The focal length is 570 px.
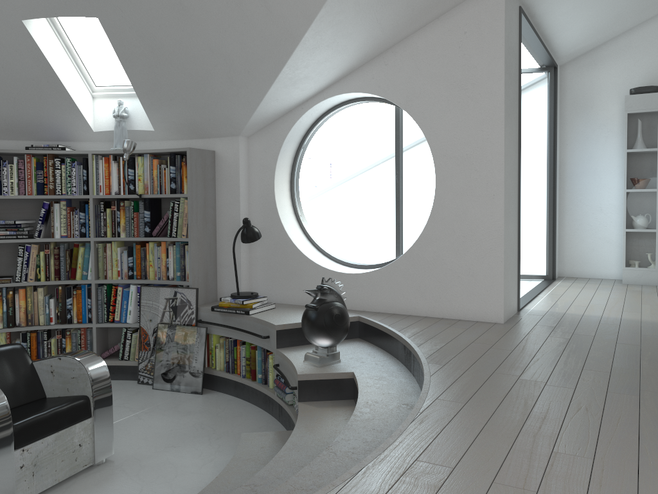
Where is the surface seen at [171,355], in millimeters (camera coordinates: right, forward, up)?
(-1334, 4837, -1065)

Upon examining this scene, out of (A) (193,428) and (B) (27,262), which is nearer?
(A) (193,428)

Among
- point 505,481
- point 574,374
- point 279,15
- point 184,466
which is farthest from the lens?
point 279,15

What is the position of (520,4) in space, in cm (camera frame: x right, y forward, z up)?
(152, 451, 178)

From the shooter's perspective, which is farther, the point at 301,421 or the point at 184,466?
the point at 184,466

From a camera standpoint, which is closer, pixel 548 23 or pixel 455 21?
pixel 455 21

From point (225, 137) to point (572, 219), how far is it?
4.13m

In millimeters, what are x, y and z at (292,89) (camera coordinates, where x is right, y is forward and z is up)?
(-290, 4477, 1106)

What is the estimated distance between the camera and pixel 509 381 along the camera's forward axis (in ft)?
9.02

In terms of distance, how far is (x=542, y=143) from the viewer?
27.1 m

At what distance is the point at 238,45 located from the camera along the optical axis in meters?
4.00

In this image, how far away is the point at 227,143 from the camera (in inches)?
200

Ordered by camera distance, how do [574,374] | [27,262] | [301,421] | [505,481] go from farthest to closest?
[27,262] > [301,421] > [574,374] > [505,481]

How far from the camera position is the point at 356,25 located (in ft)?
12.7

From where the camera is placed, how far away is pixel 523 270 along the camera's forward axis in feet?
89.7

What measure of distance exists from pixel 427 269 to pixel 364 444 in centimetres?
209

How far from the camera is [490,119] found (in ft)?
13.4

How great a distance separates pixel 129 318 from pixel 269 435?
2.25 metres

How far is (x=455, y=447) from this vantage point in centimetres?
201

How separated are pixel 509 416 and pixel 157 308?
3.47 metres

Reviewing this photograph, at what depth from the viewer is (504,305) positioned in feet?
13.5

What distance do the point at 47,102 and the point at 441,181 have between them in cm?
339

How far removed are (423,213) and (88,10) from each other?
38.2 m
